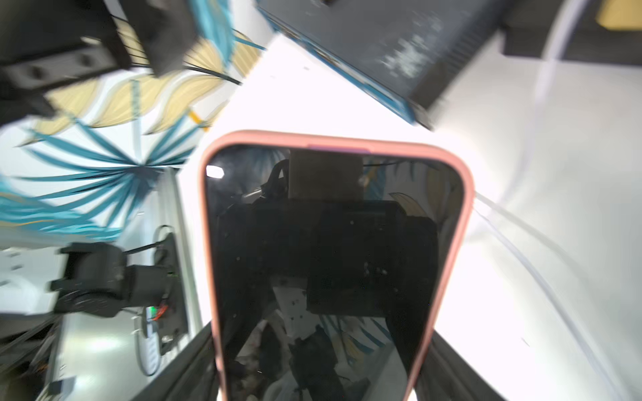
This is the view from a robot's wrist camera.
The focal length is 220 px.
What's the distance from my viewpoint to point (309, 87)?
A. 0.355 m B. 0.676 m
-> A.
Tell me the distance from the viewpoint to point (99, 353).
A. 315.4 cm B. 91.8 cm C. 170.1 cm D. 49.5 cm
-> D.
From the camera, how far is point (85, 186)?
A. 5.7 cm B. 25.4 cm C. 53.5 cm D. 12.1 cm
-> C.
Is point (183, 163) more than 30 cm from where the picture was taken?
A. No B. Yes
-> B.
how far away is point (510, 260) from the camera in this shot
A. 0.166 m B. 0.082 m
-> A.
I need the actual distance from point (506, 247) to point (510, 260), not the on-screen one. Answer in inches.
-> 0.3 in
